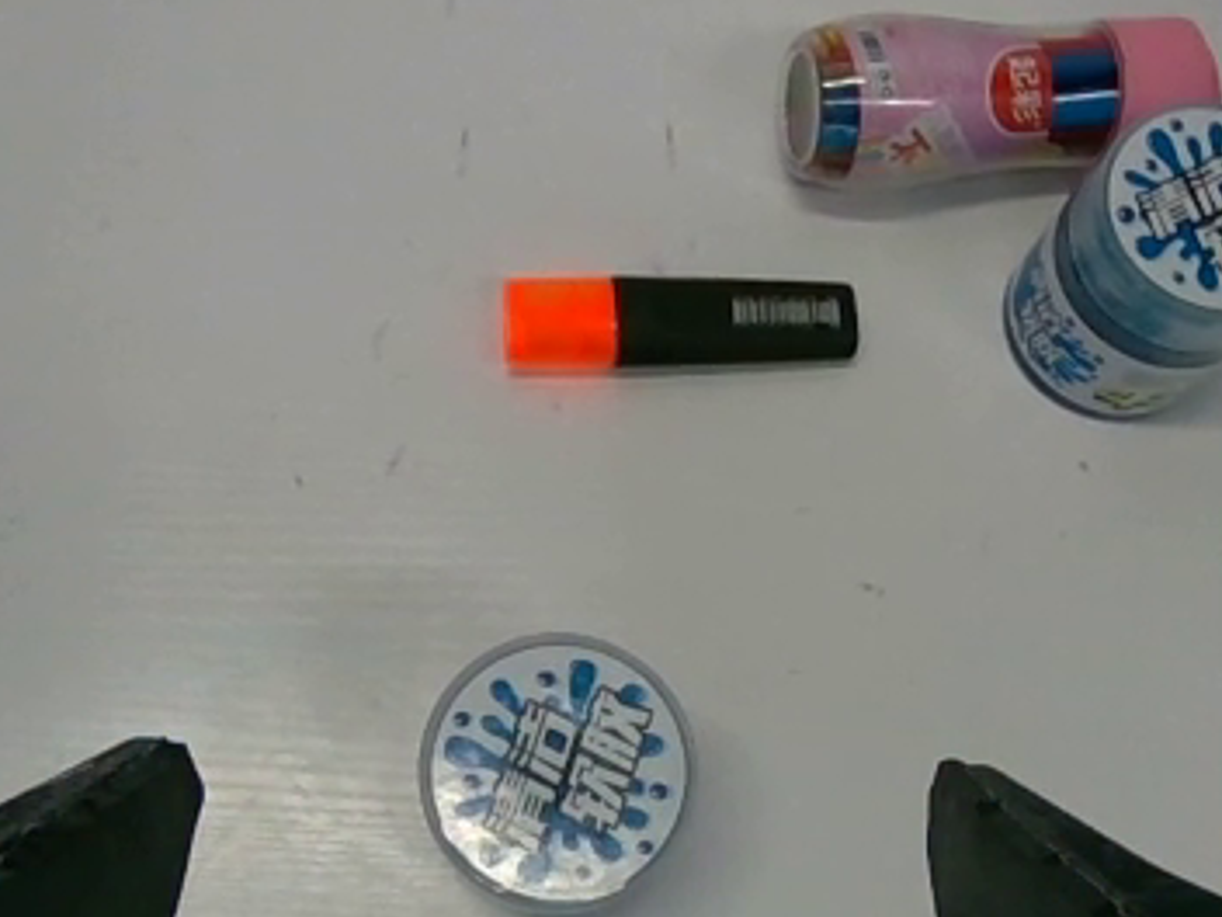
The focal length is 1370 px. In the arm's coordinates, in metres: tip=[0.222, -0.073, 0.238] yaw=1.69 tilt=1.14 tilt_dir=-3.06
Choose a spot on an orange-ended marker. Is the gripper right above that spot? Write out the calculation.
Orange-ended marker: at (574, 324)
Going straight down, the gripper lands at: (511, 885)
Offset right in the picture ≈ 0.014 m
Offset up in the picture ≈ 0.161 m
Picture right, in the arm's axes = (cos(yaw), sin(yaw)) = (cos(1.69), sin(1.69)) = (-0.119, 0.993)
Picture up, in the arm's axes = (-sin(yaw), cos(yaw)) = (-0.993, -0.119)
Move = offset right · picture right + offset up · picture up = 0.014 · (-0.119, 0.993) + 0.161 · (-0.993, -0.119) = (-0.162, -0.005) m
Goal = tip + move = (0.222, -0.073) + (-0.162, -0.005) = (0.060, -0.078) m
Distance to move = √((-0.162)² + (-0.005)²) = 0.162 m
Lined up (within 0.02 m)? 0.162 ≥ 0.02, so no
